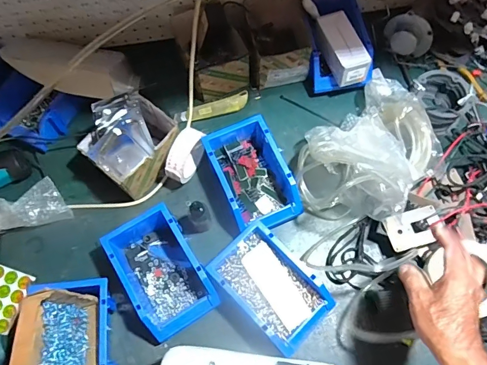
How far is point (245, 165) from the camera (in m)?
0.647
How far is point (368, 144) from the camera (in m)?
0.595
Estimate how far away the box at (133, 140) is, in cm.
68.1
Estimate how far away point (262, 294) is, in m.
0.588
